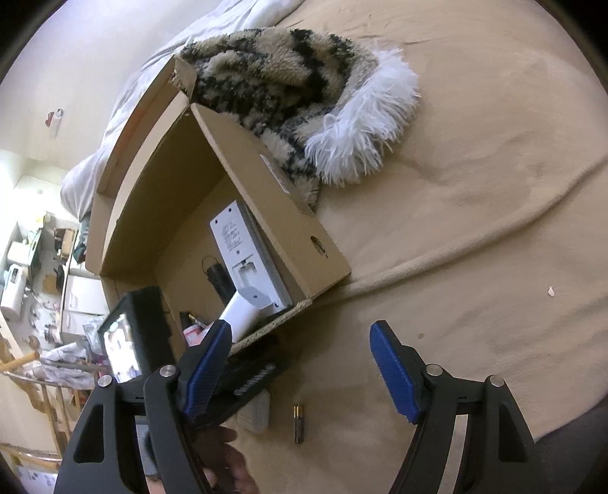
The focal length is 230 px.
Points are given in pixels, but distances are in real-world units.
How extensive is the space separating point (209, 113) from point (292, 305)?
7.54 inches

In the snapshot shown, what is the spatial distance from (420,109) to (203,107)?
204 mm

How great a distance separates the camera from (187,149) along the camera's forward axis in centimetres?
18.7

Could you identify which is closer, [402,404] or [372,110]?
[402,404]

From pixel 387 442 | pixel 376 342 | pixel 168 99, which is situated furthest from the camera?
pixel 168 99

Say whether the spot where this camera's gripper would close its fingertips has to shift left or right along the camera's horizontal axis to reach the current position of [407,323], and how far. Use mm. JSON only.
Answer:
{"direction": "right", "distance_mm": 78}

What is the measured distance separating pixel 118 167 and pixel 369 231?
41.6 cm

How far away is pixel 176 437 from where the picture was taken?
0.144ft

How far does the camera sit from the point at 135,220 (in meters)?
0.220

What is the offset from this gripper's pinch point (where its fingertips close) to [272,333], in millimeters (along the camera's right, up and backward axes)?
(-32, -35, -102)

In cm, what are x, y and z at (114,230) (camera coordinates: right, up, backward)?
(-22.2, 3.9, -20.9)

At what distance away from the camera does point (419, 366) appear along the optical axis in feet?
0.248

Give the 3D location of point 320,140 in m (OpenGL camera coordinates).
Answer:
(0.015, 0.105, -0.179)

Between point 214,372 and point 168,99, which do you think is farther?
point 168,99

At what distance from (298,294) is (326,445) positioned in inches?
5.97

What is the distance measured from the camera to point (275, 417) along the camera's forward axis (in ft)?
0.686

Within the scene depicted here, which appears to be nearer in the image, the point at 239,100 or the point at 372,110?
the point at 372,110

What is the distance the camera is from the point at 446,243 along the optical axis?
0.149m

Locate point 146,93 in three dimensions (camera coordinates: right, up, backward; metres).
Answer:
(-0.232, 0.253, -0.218)

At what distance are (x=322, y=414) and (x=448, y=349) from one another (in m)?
0.125

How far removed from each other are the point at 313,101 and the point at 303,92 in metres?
0.019

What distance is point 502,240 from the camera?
12.3 cm

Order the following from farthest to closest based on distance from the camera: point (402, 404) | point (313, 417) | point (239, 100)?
1. point (239, 100)
2. point (313, 417)
3. point (402, 404)

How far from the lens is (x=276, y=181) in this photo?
178mm

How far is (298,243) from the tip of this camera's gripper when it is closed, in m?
0.050

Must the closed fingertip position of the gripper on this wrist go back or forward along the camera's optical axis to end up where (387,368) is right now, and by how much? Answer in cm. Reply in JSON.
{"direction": "back", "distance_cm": 4.2}

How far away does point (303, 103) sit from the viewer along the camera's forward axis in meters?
0.226
